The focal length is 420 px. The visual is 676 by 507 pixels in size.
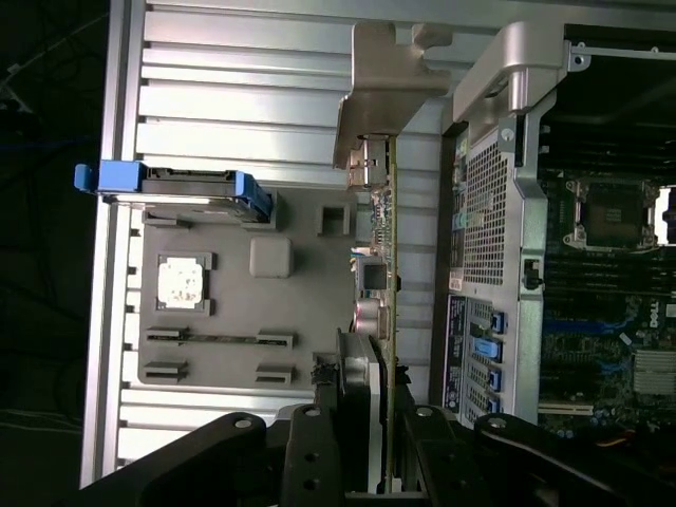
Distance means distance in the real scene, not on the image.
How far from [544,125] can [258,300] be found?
338mm

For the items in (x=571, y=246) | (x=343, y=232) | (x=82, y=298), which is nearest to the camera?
(x=343, y=232)

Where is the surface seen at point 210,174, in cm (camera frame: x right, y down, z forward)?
(-8.6, -5.7, 28.2)

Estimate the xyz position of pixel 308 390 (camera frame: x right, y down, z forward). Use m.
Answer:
(-0.029, 0.135, 0.426)

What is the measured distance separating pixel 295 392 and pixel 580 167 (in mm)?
375

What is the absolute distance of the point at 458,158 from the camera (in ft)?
1.35

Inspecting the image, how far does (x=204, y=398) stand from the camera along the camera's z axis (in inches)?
17.05

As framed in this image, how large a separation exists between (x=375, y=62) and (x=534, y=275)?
21.1cm

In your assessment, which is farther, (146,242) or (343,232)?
(146,242)

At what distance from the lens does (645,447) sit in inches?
15.40

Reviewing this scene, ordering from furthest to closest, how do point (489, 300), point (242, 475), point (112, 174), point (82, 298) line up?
1. point (82, 298)
2. point (489, 300)
3. point (112, 174)
4. point (242, 475)

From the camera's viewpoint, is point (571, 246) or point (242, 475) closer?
point (242, 475)

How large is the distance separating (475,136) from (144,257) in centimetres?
34.5

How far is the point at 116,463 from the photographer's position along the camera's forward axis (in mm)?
433

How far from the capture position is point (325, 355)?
0.42m

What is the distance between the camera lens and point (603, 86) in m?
0.33

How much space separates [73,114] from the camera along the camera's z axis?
128.0cm

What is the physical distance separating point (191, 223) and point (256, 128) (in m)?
0.12

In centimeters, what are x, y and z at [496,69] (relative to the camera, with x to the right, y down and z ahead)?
(11.3, -13.3, 29.0)

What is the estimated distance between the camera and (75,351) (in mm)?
1263

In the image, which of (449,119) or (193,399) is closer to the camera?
(449,119)

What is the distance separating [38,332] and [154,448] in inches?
43.68

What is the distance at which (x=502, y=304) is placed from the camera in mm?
295
